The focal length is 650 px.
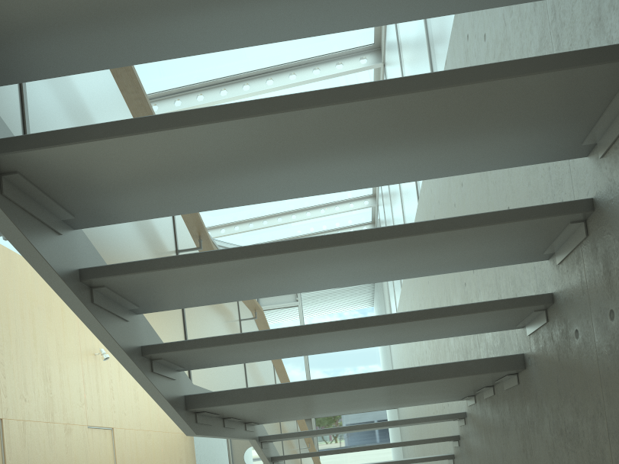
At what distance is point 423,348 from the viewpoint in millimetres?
6978

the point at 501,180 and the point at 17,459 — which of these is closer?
the point at 501,180

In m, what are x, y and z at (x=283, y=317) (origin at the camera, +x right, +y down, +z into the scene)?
(-0.60, 1.94, 14.98)

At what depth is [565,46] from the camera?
6.95 ft

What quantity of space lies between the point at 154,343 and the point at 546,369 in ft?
5.05

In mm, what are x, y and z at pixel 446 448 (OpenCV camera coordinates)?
(1281, 1960, 5731)

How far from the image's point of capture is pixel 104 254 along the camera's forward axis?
230cm

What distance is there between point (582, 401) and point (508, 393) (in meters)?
1.08

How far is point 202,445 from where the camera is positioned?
14194mm

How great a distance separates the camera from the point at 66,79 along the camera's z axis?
2.30 meters

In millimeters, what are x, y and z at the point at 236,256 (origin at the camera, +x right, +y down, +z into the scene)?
(-216, 73, 1967)

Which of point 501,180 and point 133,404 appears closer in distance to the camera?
point 501,180

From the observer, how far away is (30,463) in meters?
7.27

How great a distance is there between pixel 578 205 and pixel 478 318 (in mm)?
655

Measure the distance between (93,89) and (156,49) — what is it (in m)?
1.07

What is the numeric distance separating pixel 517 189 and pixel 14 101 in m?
1.84

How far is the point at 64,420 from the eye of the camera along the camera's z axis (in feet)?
27.4

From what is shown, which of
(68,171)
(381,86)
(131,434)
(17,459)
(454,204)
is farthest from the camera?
(131,434)

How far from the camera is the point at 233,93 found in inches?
355

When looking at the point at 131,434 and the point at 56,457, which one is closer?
the point at 56,457

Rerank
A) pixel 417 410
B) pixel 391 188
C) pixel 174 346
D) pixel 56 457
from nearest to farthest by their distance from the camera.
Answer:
pixel 174 346, pixel 56 457, pixel 417 410, pixel 391 188

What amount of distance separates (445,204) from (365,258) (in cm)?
269

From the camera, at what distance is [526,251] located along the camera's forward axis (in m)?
2.23
